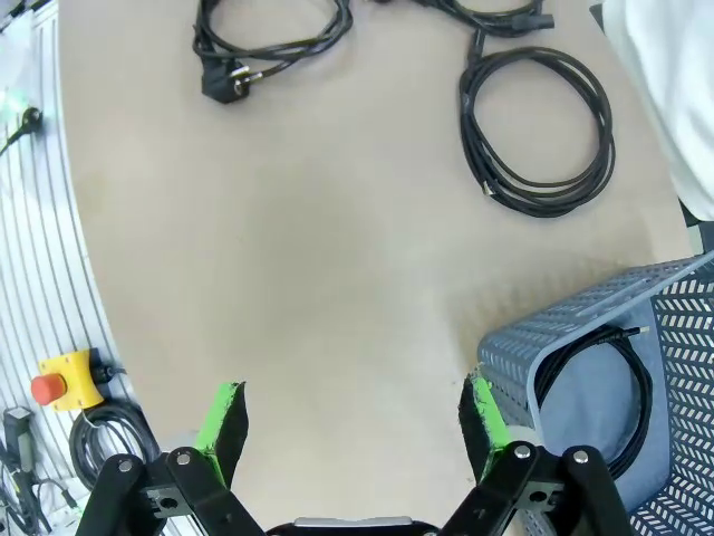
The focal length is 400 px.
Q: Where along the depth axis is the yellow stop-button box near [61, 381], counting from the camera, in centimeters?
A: around 40.4cm
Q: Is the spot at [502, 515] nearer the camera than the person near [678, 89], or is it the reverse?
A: the spot at [502, 515]
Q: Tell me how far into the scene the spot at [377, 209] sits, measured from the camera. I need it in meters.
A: around 0.335m
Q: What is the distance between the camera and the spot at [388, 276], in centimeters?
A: around 33.5cm
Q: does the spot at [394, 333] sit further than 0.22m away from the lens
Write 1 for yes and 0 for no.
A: 1
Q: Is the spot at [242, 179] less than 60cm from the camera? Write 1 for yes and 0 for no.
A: 1
